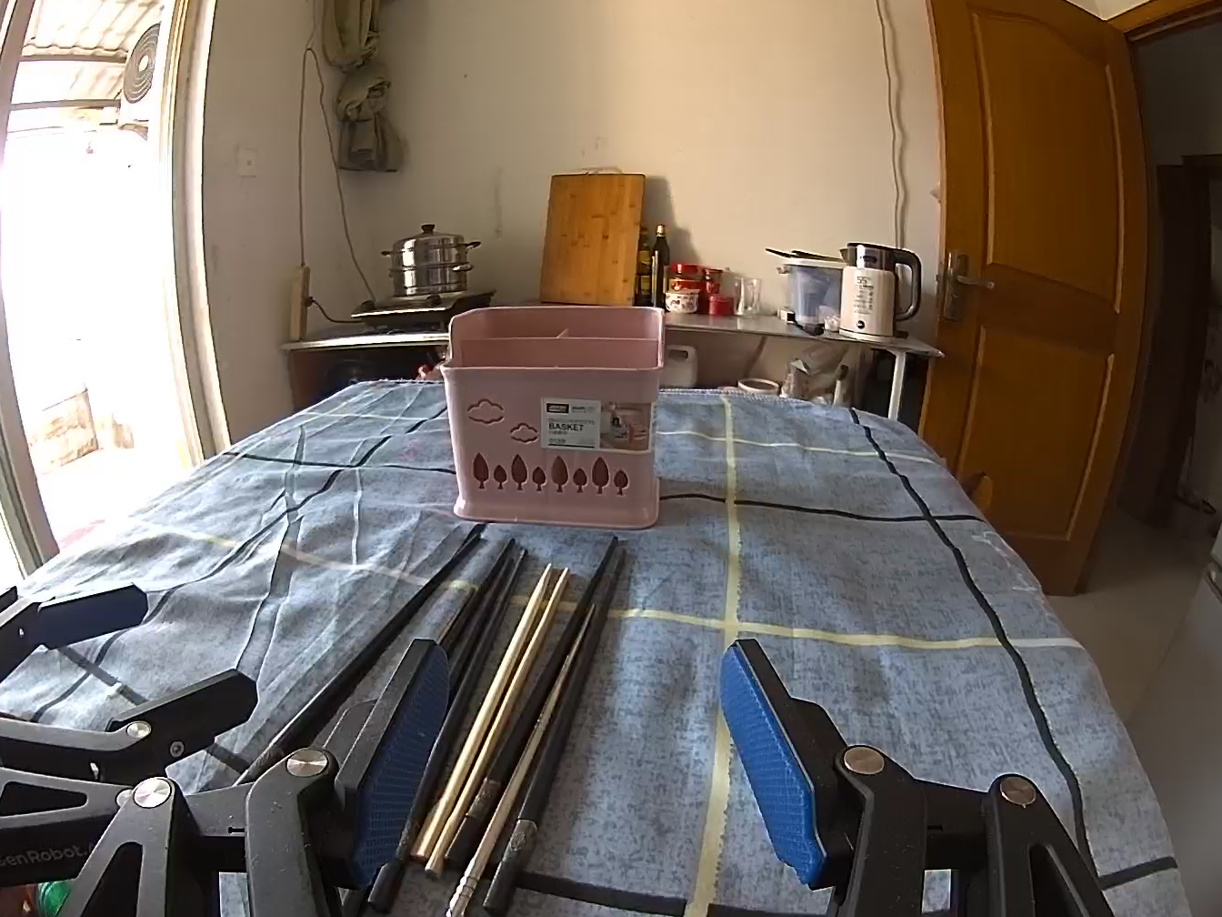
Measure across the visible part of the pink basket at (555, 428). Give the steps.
True size ~ 13.8 cm
Opposite edges: (449, 414), (653, 418)
Apparent size = sqrt((653 - 449)**2 + (418 - 414)**2) = 204 px
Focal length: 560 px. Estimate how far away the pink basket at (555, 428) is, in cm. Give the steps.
Distance from the camera = focal length * true size / apparent size = 560 * 13.8 / 204 = 37.9 cm
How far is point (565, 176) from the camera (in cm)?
157.7
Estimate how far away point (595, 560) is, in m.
0.344
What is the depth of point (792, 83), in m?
1.277
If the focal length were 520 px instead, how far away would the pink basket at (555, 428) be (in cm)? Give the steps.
Distance from the camera = focal length * true size / apparent size = 520 * 13.8 / 204 = 35.2 cm
